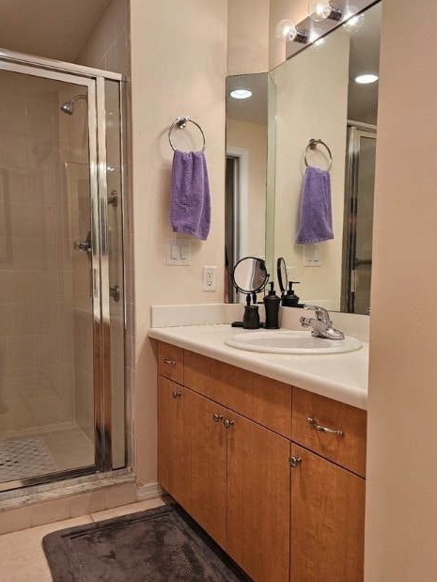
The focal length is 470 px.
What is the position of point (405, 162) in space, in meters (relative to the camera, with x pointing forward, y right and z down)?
(0.81, 0.32, -0.22)

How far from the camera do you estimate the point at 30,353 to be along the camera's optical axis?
2933mm

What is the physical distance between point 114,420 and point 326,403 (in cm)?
144

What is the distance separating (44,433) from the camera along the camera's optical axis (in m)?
2.69

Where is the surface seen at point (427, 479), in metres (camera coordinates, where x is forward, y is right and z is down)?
(0.77, 0.35, 0.31)

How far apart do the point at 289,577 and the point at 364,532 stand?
0.39m

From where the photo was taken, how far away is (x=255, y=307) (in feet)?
7.10

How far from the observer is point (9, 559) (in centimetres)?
176

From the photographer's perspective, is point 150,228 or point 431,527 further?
point 150,228

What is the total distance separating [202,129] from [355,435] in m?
1.75

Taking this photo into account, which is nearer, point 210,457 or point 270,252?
point 210,457

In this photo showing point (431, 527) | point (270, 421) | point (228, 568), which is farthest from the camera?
point (228, 568)

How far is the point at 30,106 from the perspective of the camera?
8.85 ft

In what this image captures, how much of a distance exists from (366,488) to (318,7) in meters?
1.88

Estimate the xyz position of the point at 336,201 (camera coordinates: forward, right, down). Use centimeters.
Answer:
(196, 49, -37)

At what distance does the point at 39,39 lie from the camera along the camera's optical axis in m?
2.87

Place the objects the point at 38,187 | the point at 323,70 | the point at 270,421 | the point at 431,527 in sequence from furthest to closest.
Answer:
the point at 38,187, the point at 323,70, the point at 270,421, the point at 431,527

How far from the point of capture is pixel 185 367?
6.31ft

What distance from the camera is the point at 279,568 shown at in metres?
1.34

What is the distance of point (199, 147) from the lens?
2344 mm

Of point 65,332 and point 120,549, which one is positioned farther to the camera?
point 65,332

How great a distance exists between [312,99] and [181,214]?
2.50 feet

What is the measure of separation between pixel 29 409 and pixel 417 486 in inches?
101
